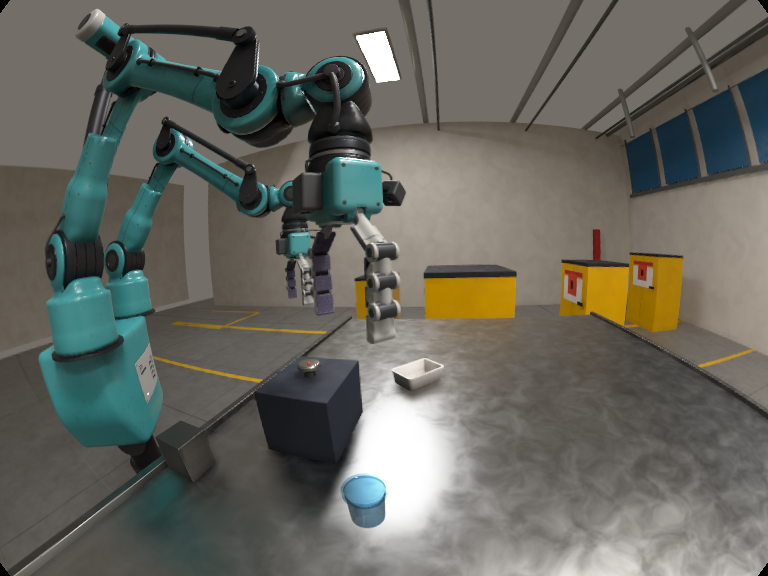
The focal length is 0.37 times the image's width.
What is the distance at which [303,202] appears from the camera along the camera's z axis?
239 mm

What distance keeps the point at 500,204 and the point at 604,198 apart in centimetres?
254.7

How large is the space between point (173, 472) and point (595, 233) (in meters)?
6.740

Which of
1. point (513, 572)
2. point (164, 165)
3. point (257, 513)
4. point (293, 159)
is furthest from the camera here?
point (293, 159)

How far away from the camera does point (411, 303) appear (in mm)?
5877

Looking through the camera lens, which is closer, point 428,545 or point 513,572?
point 513,572

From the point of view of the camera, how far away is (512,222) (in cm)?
523.4

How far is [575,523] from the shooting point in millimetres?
225

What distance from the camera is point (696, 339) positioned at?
2207 millimetres

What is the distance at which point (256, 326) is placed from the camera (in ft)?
15.384

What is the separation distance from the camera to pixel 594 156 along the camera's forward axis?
4.595 meters

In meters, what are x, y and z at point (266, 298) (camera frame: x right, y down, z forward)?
(-2.873, 0.257, 6.555)

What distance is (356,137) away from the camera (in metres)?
0.243

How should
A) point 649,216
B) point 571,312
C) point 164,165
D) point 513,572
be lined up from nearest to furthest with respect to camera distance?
point 513,572, point 164,165, point 571,312, point 649,216

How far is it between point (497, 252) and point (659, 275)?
3.191m

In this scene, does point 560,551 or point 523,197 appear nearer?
point 560,551

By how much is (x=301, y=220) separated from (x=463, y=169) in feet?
17.922

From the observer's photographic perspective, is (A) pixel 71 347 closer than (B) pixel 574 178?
Yes

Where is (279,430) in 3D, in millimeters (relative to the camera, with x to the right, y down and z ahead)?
(-183, 250, 434)

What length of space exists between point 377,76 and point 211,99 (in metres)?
4.534

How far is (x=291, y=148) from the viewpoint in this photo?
590.0cm

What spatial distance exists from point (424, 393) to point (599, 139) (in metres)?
7.079

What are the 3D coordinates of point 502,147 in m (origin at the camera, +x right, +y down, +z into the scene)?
(2.445, -2.899, 5.033)
